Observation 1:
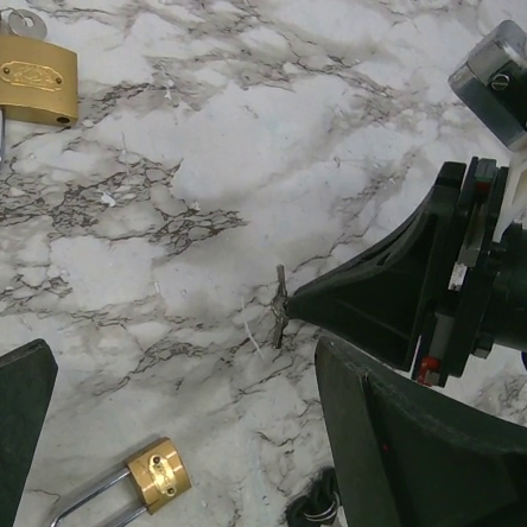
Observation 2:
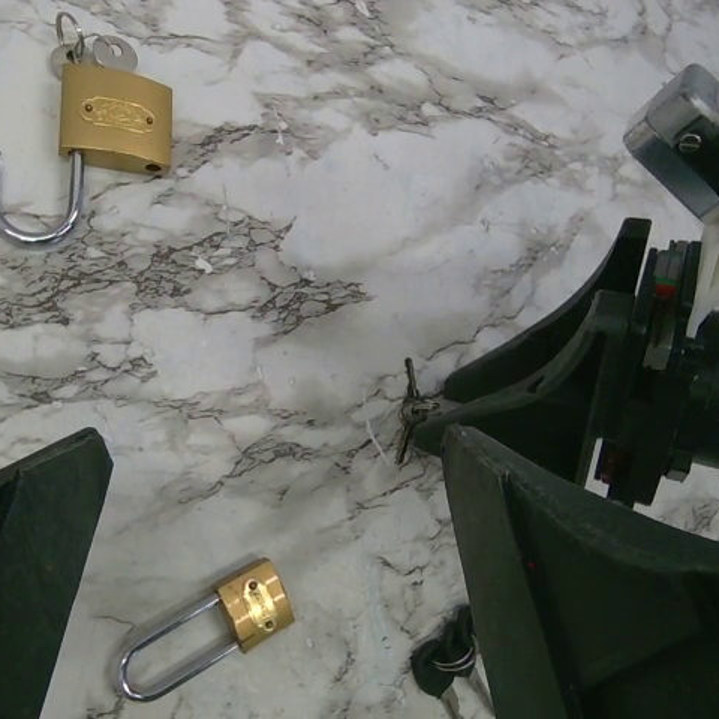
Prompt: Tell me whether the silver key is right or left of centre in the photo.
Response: left

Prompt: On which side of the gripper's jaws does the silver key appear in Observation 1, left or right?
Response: left

